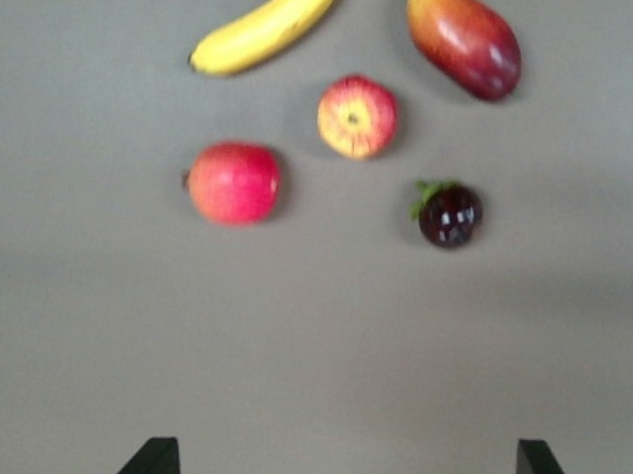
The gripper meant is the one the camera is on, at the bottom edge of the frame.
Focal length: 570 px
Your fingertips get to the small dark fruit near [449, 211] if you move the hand 3 in right, 3 in up and 14 in forward.
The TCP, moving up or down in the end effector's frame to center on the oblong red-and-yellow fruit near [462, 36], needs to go 8 in up.
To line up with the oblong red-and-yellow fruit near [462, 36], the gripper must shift right.
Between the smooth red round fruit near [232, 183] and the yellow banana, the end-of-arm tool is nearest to the smooth red round fruit.
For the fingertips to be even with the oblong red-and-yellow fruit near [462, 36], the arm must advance 13 in.
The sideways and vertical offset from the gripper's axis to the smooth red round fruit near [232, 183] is 5 in left and 4 in up.
